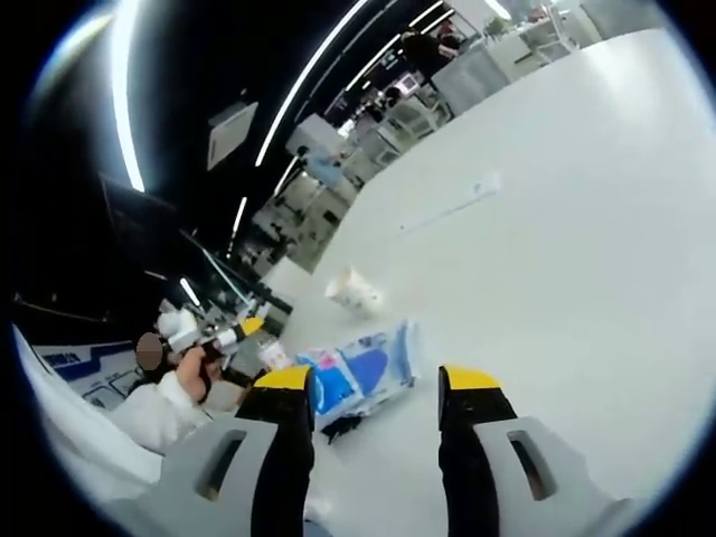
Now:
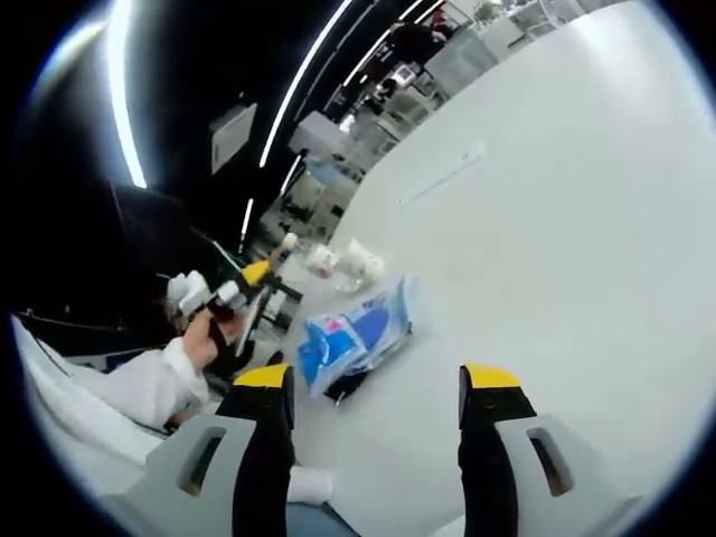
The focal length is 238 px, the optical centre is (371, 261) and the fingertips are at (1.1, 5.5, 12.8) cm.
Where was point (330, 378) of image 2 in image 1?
[326, 422]
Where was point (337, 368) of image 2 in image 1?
[333, 414]
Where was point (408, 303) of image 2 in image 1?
[410, 354]
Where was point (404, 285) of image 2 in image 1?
[406, 333]
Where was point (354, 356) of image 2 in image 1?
[350, 402]
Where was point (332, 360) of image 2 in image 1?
[329, 406]
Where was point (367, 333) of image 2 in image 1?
[364, 377]
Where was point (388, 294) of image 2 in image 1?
[388, 339]
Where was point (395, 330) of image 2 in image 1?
[395, 379]
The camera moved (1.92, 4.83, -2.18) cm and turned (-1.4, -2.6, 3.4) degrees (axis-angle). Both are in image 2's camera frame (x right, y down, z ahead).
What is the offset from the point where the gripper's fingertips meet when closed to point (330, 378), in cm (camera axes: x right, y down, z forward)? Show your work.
Same point in image 1: (326, 422)
Lens distortion: too large to triangulate
Estimated depth: about 26.7 cm
Right of the camera: about -5.1 cm
Down from the camera: about 14.5 cm
Offset = (right, down, depth) - fingertips = (-5.1, 14.5, 26.7) - (1.1, 5.5, 12.8) = (-6.2, 9.0, 13.9) cm
Would closing now pinch that exact spot? no
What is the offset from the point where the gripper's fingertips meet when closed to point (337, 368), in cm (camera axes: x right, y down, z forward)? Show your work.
Same point in image 1: (333, 414)
Lens distortion: too large to triangulate
Estimated depth: about 26.7 cm
Right of the camera: about -4.2 cm
Down from the camera: about 13.1 cm
Offset = (right, down, depth) - fingertips = (-4.2, 13.1, 26.7) - (1.1, 5.5, 12.8) = (-5.3, 7.6, 13.9) cm
Would closing now pinch that exact spot? no
